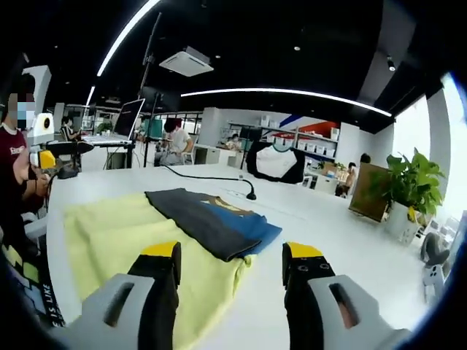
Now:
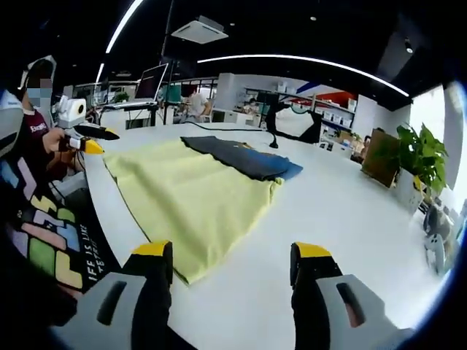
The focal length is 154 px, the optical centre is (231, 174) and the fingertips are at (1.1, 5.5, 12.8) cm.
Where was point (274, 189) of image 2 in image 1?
[241, 274]
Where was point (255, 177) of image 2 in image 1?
[220, 256]
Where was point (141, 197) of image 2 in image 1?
[89, 282]
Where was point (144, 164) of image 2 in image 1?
[98, 233]
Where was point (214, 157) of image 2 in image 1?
[177, 225]
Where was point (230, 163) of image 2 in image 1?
[194, 235]
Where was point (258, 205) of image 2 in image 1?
[215, 305]
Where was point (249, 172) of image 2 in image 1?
[213, 249]
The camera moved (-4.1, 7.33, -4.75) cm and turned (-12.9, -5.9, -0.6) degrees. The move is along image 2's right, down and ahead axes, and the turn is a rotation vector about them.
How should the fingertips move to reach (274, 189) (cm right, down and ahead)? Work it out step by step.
Match in image 1: (241, 274)
Lens distortion: too large to triangulate
Estimated depth ≈ 25.6 cm
Right of the camera ≈ 7.3 cm
Down from the camera ≈ 2.6 cm
From the fingertips = (right, down, depth) - fingertips = (7.3, 2.6, 25.6) - (1.1, 5.5, 12.8) = (6.2, -2.9, 12.8) cm
Between the fingers? no
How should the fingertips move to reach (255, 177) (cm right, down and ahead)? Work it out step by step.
Match in image 1: (220, 256)
Lens distortion: too large to triangulate
Estimated depth ≈ 29.6 cm
Right of the camera = (x - centre x) * depth / focal length = (255 - 231) * 29.6 / 154 = 4.6 cm
Down from the camera = (y - centre y) * depth / focal length = (177 - 174) * 29.6 / 154 = 0.6 cm
From the fingertips = (right, down, depth) - fingertips = (4.6, 0.6, 29.6) - (1.1, 5.5, 12.8) = (3.5, -4.9, 16.8) cm
Between the fingers? no
